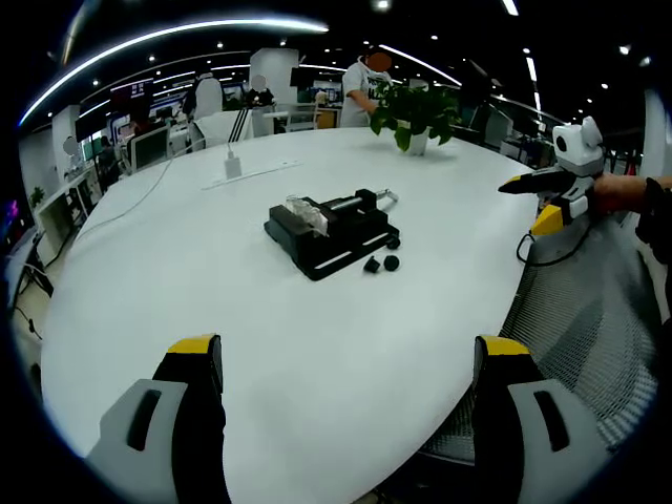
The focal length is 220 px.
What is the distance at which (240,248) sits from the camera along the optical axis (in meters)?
0.280

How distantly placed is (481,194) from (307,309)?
0.556 metres

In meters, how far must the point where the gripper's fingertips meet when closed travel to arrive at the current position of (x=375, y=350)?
0.073

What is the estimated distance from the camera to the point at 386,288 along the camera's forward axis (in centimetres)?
23.9

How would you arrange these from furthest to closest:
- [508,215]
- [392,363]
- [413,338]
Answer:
[508,215]
[413,338]
[392,363]

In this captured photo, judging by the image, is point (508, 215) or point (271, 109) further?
point (271, 109)

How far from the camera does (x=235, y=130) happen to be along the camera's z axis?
996 mm

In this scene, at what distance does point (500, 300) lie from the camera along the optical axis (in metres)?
0.224

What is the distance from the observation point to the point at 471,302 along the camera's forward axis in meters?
0.222

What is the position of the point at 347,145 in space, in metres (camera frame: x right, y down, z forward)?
(0.012, -0.416, 0.857)

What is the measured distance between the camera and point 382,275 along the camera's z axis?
255 millimetres

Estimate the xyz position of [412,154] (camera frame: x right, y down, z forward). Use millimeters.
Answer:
(266, -356, 791)

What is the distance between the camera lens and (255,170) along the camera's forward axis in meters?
0.544

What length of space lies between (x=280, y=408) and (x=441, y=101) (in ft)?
2.960

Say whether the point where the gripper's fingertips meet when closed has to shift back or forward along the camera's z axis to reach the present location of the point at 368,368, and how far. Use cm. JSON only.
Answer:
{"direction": "forward", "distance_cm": 4.7}

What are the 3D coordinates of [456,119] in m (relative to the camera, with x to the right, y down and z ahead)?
(0.427, -0.483, 0.669)

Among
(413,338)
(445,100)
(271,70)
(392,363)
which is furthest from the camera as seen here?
(271,70)

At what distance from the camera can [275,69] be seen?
3.797 metres

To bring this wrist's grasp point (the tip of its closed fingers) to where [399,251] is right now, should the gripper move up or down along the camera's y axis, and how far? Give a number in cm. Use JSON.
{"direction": "up", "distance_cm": 5.1}

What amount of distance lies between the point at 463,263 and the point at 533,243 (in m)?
0.237

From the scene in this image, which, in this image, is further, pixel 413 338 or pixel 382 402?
pixel 413 338

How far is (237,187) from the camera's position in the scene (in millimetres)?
456

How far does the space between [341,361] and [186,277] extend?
211 millimetres

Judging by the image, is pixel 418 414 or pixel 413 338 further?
pixel 413 338

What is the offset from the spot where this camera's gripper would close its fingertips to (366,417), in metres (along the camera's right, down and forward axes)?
(0.013, 0.068, 0.012)

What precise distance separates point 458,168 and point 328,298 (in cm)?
75.8

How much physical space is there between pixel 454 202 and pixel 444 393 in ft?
1.372
